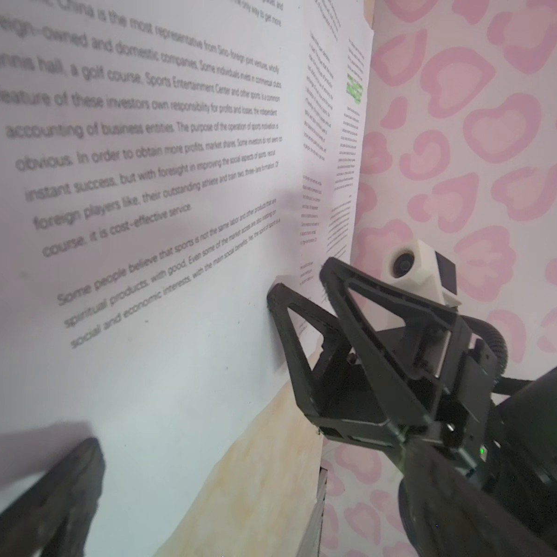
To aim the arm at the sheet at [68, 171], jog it 4 cm left and 8 cm up.
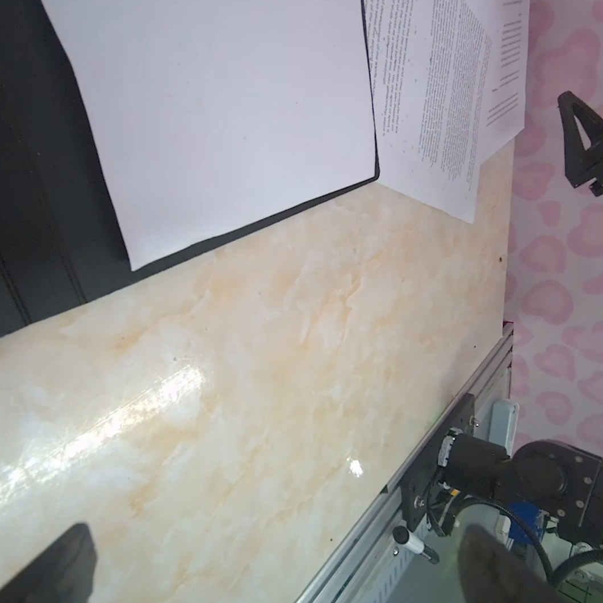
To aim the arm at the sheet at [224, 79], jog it 2 cm left and 11 cm up.
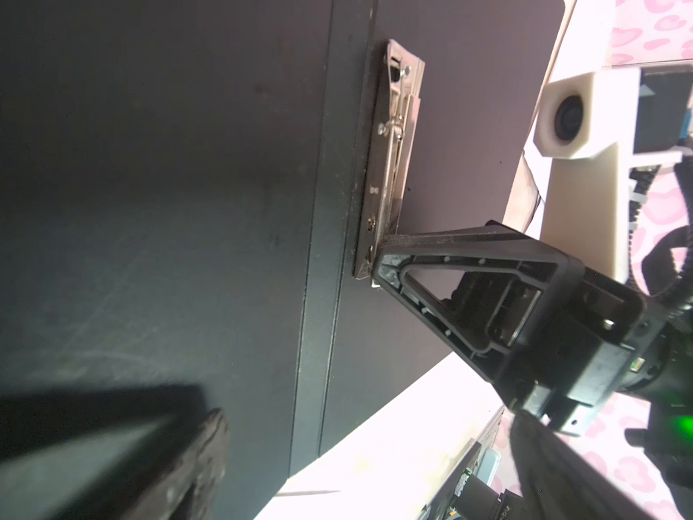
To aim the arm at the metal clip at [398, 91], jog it 2 cm right and 9 cm up.
